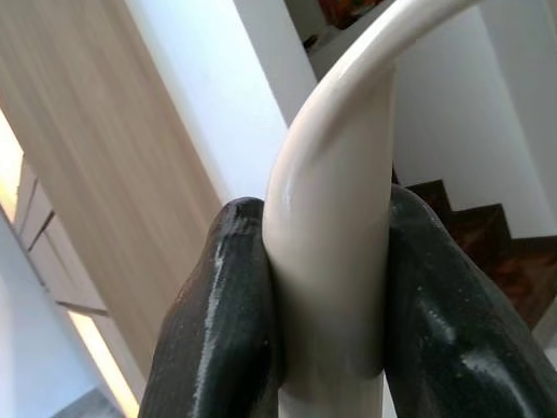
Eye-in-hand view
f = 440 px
Based on this photo, what's the distance between the point at (367, 136) and the point at (264, 53)?
[A] 99.2 centimeters [B] 215.9 centimeters
=> [A] 99.2 centimeters
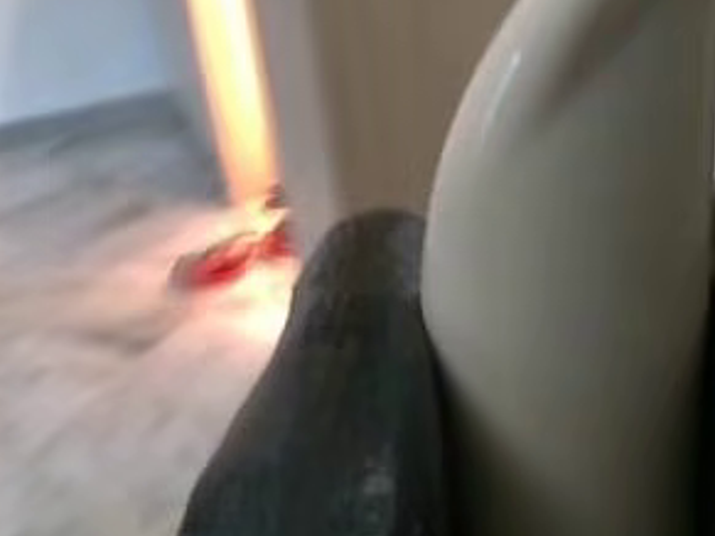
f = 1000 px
Based on this photo, what's the distance between the point at (512, 306) and the point at (667, 256)?
=> 1.0 centimeters.
